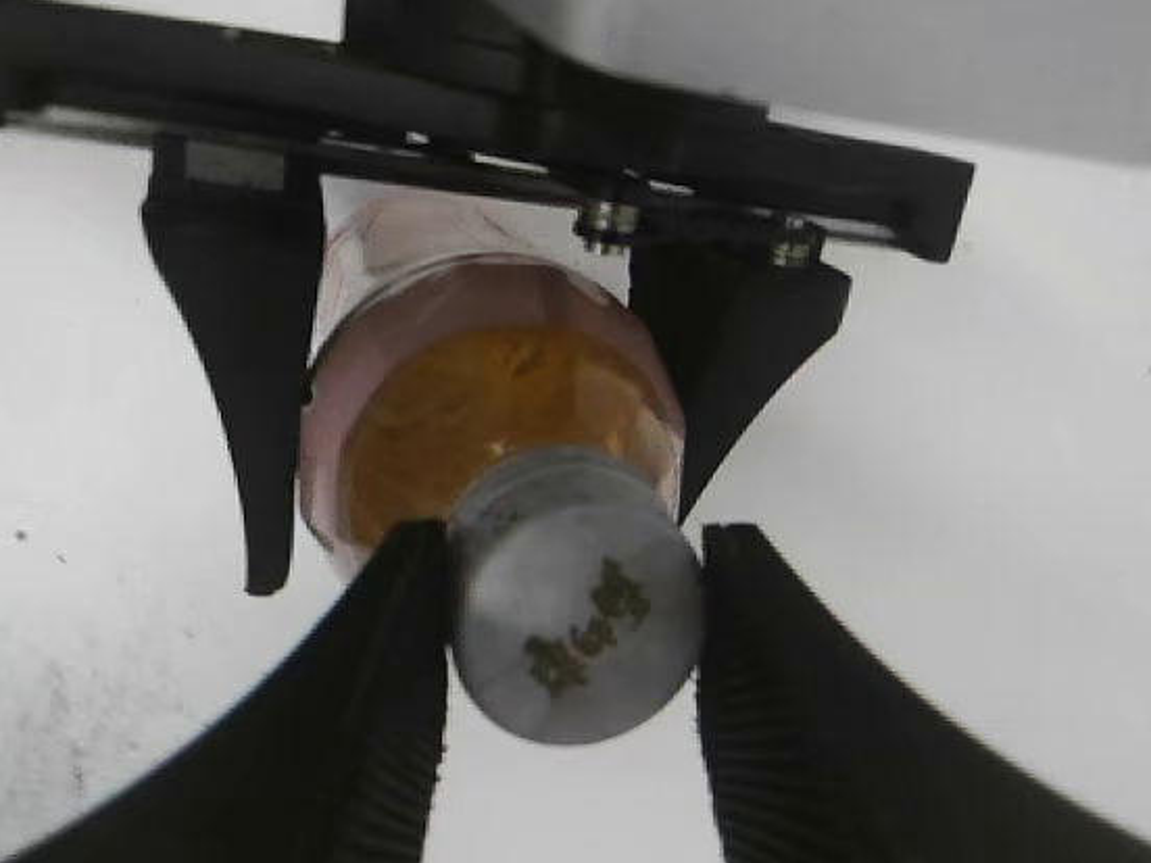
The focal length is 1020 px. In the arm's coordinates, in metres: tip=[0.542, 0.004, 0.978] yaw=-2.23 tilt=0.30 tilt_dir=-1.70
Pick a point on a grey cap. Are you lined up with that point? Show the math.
Grey cap: at (580, 599)
Going straight down, the gripper lands at: (579, 607)
Offset right in the image ≈ -0.003 m
Offset up in the image ≈ 0.009 m
Image right, in the arm's axes = (cos(yaw), sin(yaw)) = (cos(-2.23), sin(-2.23)) = (-0.612, -0.790)
Image up, in the arm's axes = (-sin(yaw), cos(yaw)) = (0.790, -0.612)
Move = offset right * image right + offset up * image up = -0.003 * (-0.612, -0.790) + 0.009 * (0.790, -0.612) = (0.009, -0.003) m
Goal = tip + move = (0.542, 0.004) + (0.009, -0.003) = (0.551, 0.001) m
Length of the move = sqrt(0.009^2 + (-0.003)^2) = 0.009 m
Lined up (within 0.02 m)? 0.009 < 0.02, so yes
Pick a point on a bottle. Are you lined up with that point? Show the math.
Bottle: at (493, 399)
Going straight down, the gripper lands at: (579, 607)
Offset right in the image ≈ -0.005 m
Offset up in the image ≈ 0.020 m
Image right, in the arm's axes = (cos(yaw), sin(yaw)) = (cos(-2.23), sin(-2.23)) = (-0.612, -0.790)
Image up, in the arm's axes = (-sin(yaw), cos(yaw)) = (0.790, -0.612)
Move = offset right * image right + offset up * image up = -0.005 * (-0.612, -0.790) + 0.020 * (0.790, -0.612) = (0.019, -0.008) m
Goal = tip + move = (0.542, 0.004) + (0.019, -0.008) = (0.561, -0.004) m
Length of the move = sqrt(0.019^2 + (-0.008)^2) = 0.021 m
Lined up (within 0.02 m)? 0.021 >= 0.02, so no
